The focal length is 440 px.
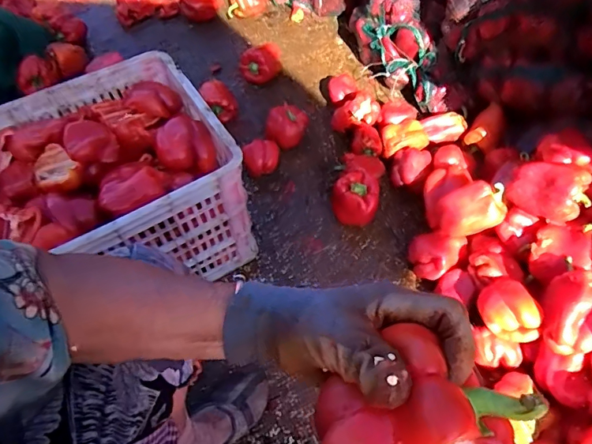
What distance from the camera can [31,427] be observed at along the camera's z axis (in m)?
0.366

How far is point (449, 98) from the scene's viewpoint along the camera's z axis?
105.3cm

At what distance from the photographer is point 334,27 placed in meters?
1.385

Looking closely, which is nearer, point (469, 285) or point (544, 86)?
point (469, 285)

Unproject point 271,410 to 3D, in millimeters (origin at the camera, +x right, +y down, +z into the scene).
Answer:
(-41, 322, 752)

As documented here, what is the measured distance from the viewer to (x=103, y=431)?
38.4 cm

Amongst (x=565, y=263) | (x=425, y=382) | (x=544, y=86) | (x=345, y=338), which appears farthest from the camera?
(x=544, y=86)

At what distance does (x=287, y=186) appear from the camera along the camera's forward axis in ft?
3.357

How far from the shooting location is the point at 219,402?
2.383ft

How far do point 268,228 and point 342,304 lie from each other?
0.696 m

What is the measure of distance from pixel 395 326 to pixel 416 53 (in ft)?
3.254

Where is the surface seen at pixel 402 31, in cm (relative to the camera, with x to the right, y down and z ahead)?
(26.1, -46.8, 108.5)

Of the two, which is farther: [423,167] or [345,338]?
[423,167]

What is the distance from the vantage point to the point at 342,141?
105.5 centimetres

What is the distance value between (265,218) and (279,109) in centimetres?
27.5

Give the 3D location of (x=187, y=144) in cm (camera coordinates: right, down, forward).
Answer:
(-18.1, -12.9, 73.3)

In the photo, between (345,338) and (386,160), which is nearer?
(345,338)

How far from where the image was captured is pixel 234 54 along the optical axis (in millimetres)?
1243

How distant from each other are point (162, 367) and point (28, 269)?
147mm

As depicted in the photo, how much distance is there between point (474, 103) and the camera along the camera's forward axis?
106.7 cm

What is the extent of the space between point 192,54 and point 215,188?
868 millimetres

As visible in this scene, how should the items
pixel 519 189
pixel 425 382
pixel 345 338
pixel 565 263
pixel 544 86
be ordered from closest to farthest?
1. pixel 425 382
2. pixel 345 338
3. pixel 565 263
4. pixel 519 189
5. pixel 544 86

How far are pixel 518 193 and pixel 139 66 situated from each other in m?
0.747
